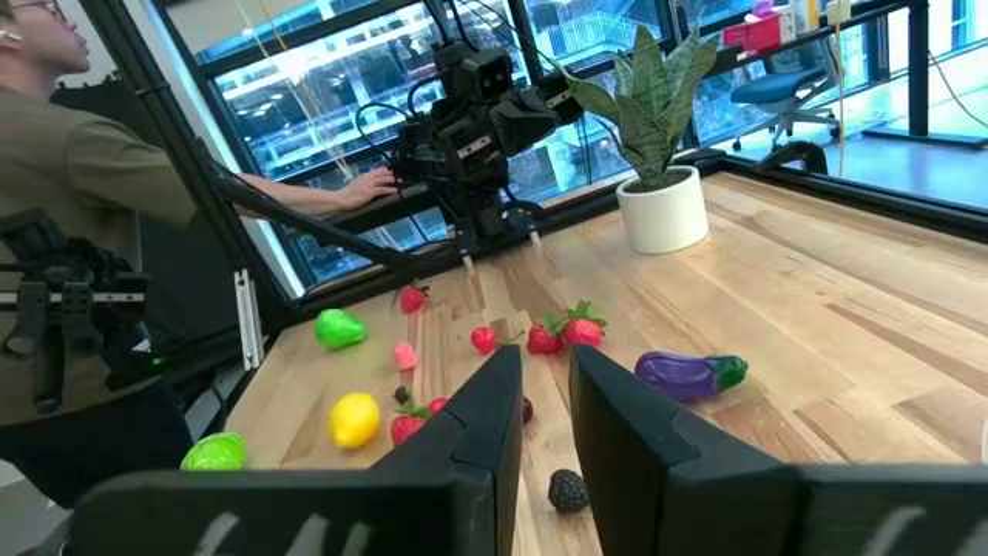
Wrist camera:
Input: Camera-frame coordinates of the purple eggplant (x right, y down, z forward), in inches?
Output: (4.9, 2.6, 13.2)
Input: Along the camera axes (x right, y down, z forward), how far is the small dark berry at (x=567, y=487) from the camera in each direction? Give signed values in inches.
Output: (1.5, 4.9, 11.8)
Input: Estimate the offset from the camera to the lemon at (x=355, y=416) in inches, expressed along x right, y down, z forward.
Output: (-5.0, 4.5, 16.8)
